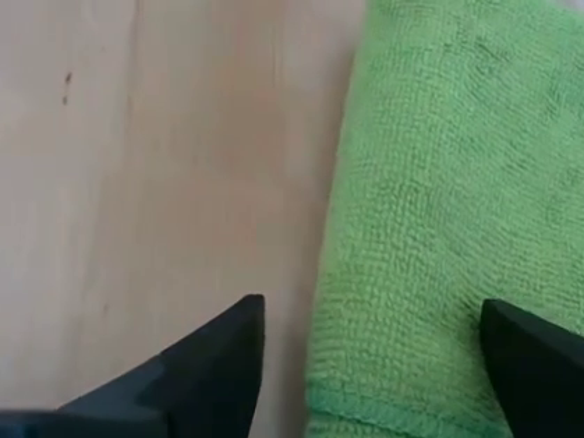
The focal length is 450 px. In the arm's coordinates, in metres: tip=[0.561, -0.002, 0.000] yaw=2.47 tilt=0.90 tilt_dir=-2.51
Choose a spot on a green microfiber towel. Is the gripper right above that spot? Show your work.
Green microfiber towel: pixel (489, 209)
Where the gripper would land: (367, 328)
Error right in the image ≈ 0.032 m
Error up in the image ≈ 0.033 m
Image right, in the arm's axes = (cos(yaw), sin(yaw)) = (cos(2.47), sin(2.47)) = (-0.783, 0.622)
Image up, in the arm's axes = (-sin(yaw), cos(yaw)) = (-0.622, -0.783)
Move = error right · image right + error up · image up = 0.032 · (-0.783, 0.622) + 0.033 · (-0.622, -0.783) = (-0.046, -0.006) m
New position = tip + move = (0.561, -0.002) + (-0.046, -0.006) = (0.515, -0.008) m
Length of the move = √((-0.046)² + (-0.006)²) = 0.046 m
Lined up (within 0.02 m)? 0.046 ≥ 0.02, so no
